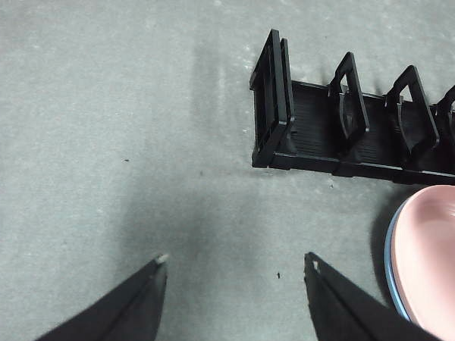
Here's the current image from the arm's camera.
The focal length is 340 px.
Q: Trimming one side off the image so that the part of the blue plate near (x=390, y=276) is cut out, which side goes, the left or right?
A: Right.
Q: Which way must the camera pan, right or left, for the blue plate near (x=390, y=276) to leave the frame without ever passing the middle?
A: Left.
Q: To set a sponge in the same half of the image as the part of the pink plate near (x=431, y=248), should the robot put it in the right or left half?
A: Right.
